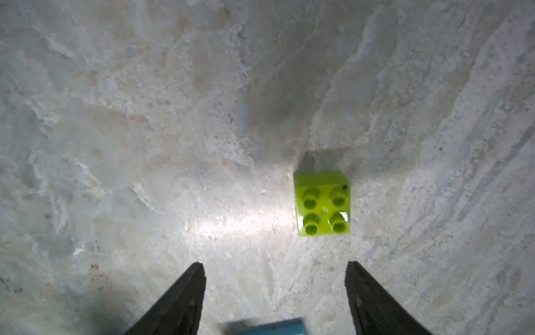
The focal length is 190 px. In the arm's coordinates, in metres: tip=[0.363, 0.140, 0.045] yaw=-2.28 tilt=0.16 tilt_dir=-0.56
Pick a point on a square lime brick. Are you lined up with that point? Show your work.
Square lime brick: at (322, 190)
Spot straight below the gripper: (275, 220)
Error right in the picture ≈ 0.027 m
Error up in the picture ≈ 0.031 m
Picture right, in the arm's axes = (cos(yaw), sin(yaw)) = (cos(-2.28), sin(-2.28)) = (-0.651, -0.759)
Picture up, in the arm's axes = (-sin(yaw), cos(yaw)) = (0.759, -0.651)
Move = error right × picture right + error up × picture up = 0.027 × (-0.651, -0.759) + 0.031 × (0.759, -0.651) = (0.006, -0.041) m
Target = tip + move = (0.363, 0.140) + (0.006, -0.041) = (0.369, 0.099) m
Length of the move = √(0.006² + (-0.041)²) = 0.041 m
Lined up (within 0.02 m)? 0.041 ≥ 0.02, so no
